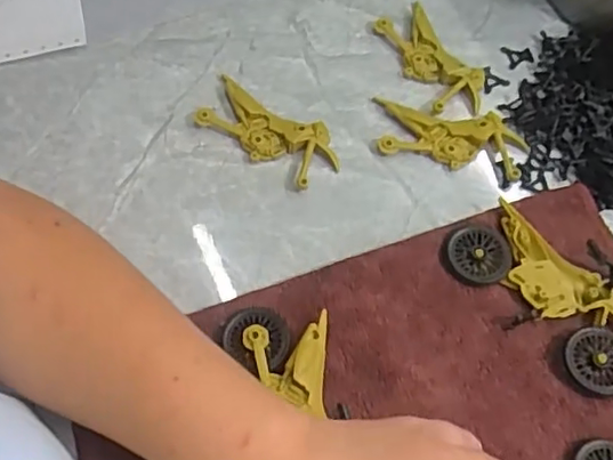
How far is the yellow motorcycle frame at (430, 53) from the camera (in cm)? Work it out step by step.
Opposite edges: (410, 17), (479, 112)
True size ≈ 8.6 cm
Apparent size = √((479 - 410)² + (112 - 17)²) = 117 px
Focal length ≈ 670 px
Depth = focal length × true size / apparent size = 670 × 8.6 / 117 = 49.2 cm
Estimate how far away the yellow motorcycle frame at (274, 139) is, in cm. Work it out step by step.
Opposite edges: (225, 95), (339, 167)
True size ≈ 9.2 cm
Apparent size = √((339 - 225)² + (167 - 95)²) = 135 px
Depth = focal length × true size / apparent size = 670 × 9.2 / 135 = 45.7 cm
